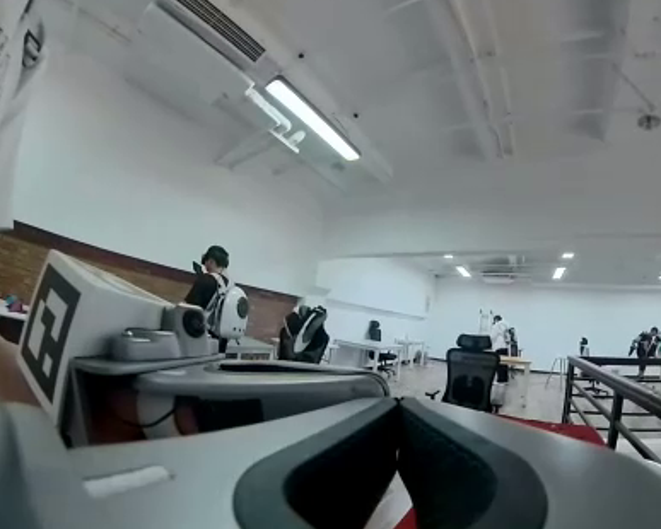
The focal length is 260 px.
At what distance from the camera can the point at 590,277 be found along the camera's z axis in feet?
12.499

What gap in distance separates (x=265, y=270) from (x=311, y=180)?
5.008 ft

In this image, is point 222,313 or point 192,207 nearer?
point 222,313

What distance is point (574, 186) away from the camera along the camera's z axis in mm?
1878

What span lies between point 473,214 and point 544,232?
834 mm

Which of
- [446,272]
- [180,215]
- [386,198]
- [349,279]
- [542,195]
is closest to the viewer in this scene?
[542,195]

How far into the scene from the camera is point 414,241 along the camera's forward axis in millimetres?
3105

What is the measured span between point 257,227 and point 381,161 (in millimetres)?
1850

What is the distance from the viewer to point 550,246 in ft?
6.609

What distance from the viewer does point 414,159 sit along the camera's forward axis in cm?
315.6

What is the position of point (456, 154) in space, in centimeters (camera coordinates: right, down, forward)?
(153.2, -143.0, 282.5)

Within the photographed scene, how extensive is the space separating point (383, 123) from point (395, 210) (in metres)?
1.181

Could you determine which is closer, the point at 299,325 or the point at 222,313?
the point at 222,313

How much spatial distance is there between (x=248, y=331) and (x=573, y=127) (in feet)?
15.650

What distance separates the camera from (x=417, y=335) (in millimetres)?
6316

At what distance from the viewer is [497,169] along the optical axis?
8.268 ft

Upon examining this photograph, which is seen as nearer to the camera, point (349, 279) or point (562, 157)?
point (562, 157)

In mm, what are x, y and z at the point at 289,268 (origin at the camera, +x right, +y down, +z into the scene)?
(-597, 61, 3815)

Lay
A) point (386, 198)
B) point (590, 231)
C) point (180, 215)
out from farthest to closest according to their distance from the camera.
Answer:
1. point (386, 198)
2. point (180, 215)
3. point (590, 231)

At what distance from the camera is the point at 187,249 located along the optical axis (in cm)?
284.4

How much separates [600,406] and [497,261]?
176.24 inches

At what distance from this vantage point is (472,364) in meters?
1.979

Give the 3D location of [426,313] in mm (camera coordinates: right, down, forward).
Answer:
(2515, 1319, 6426)
